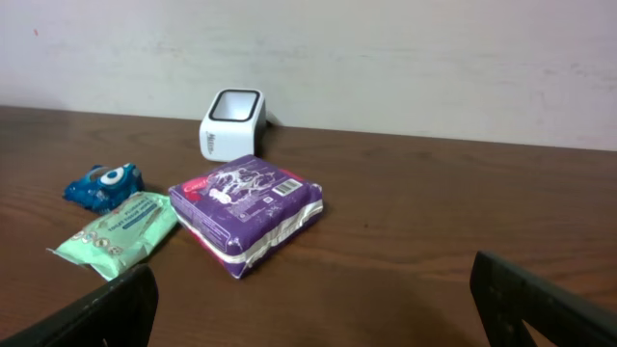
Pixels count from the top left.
Along the gripper's pointing direction, the purple pack lies ahead of the fingertips by 19.4 cm.
The blue snack bag at [106, 187] sits 34.9 cm from the camera.
To center on the purple pack, the arm must translate left.
The mint-green packet sits 28.4 cm from the gripper's fingertips.
The white barcode scanner is located 40.1 cm from the end effector's fingertips.
The side-to-side move that centers the gripper on the blue snack bag at [106, 187] is 22.5 cm to the left.
